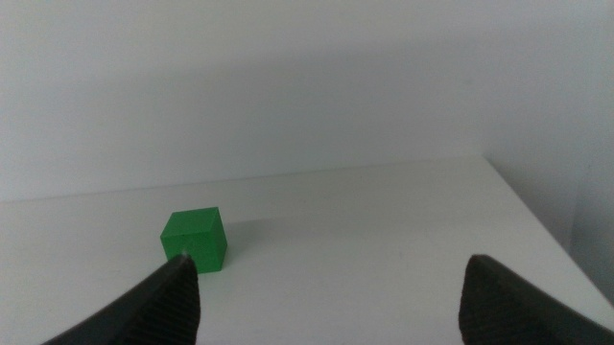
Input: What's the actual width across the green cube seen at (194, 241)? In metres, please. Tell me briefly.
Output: The green cube seen at (194, 241) measures 0.07 metres across.
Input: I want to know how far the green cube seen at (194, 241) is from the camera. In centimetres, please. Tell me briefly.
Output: From the lens, the green cube seen at (194, 241) is about 44 centimetres away.
